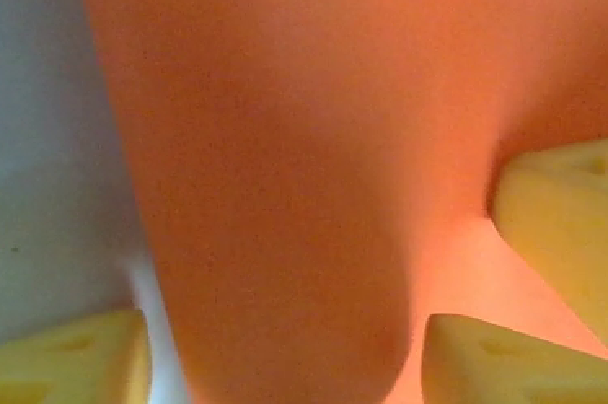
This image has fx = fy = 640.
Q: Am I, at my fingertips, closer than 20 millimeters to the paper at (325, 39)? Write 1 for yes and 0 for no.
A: 0
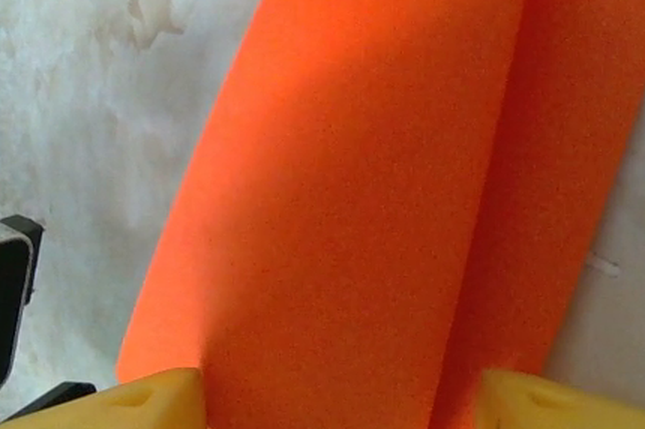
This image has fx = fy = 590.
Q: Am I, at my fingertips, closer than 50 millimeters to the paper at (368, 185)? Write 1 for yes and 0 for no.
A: 1
